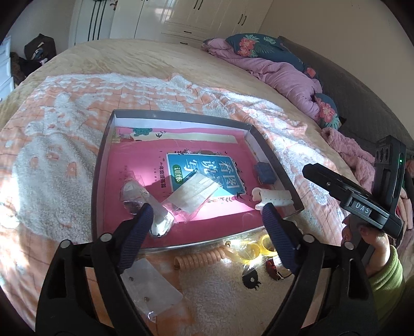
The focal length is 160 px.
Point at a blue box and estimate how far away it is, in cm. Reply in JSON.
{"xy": [264, 172], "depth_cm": 27.9}
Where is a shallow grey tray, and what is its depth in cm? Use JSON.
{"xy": [274, 157], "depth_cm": 30.7}
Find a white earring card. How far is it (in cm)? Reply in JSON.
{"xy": [271, 197], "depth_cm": 22.1}
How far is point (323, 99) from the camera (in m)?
0.81
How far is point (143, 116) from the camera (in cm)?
26.7
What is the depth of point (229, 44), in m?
1.07
